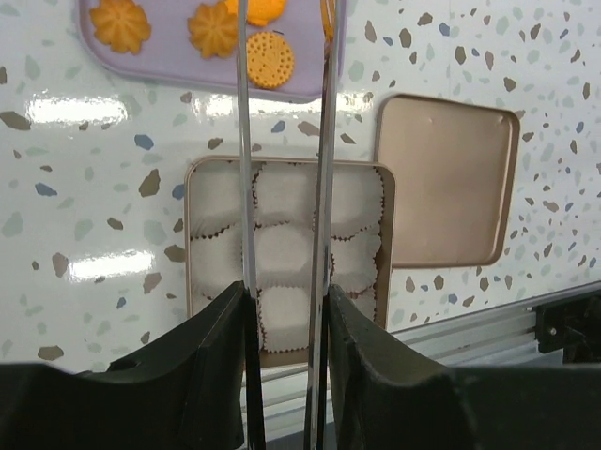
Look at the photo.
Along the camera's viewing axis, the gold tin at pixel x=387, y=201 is 35.0 centimeters out.
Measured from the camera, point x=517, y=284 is 48.1 centimeters away.
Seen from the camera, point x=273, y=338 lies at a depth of 34.9 centimeters.
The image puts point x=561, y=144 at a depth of 46.6 centimeters.
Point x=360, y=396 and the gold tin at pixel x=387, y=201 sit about 30.1 centimeters from each other.
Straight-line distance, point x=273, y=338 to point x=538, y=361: 40.3 centimeters.
